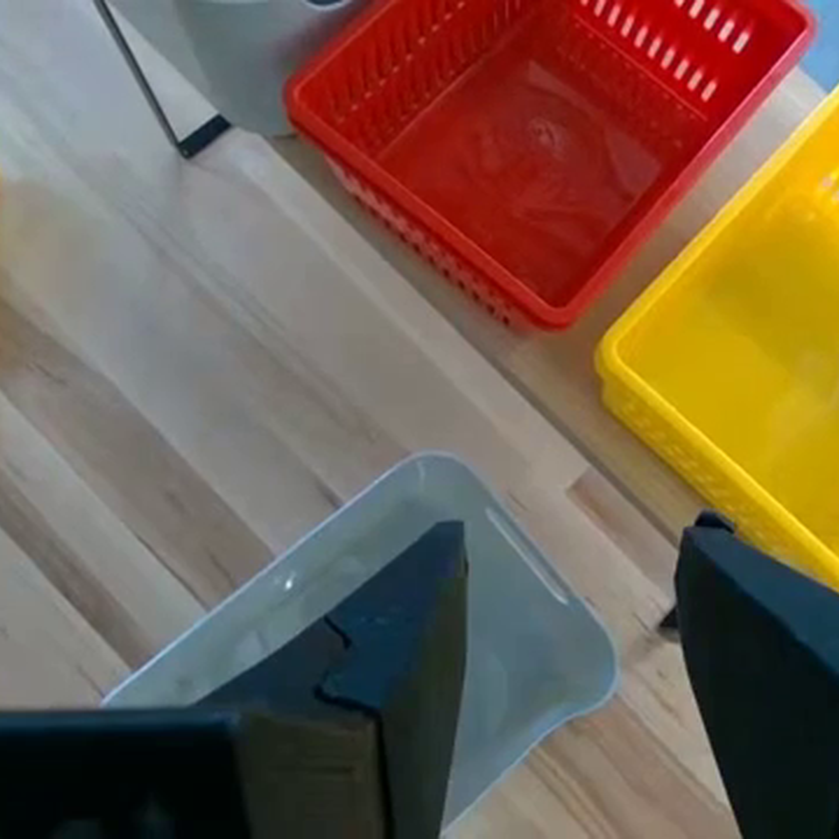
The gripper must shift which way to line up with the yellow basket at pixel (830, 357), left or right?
Right!

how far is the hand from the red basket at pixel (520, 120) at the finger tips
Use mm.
288 mm away.

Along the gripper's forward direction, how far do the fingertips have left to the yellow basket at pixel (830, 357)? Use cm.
The yellow basket at pixel (830, 357) is 19.6 cm ahead.

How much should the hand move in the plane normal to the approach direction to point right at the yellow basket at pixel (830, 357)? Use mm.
The in-plane displacement from the gripper axis to the yellow basket at pixel (830, 357) amounts to 120 mm right and 26 mm down.

